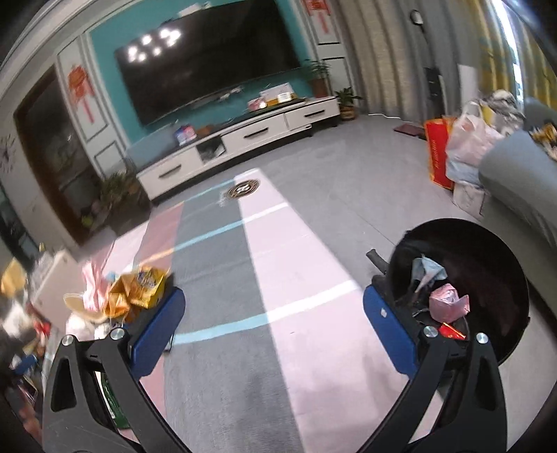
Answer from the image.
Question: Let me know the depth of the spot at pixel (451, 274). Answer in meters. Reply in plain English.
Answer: Maybe 0.3 metres.

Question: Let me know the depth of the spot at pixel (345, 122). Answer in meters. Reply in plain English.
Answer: Maybe 2.2 metres.

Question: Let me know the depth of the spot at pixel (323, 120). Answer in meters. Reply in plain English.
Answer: Maybe 2.1 metres.

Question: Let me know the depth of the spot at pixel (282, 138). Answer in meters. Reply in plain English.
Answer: Maybe 2.0 metres.

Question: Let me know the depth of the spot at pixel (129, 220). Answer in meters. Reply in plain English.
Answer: Maybe 1.6 metres.

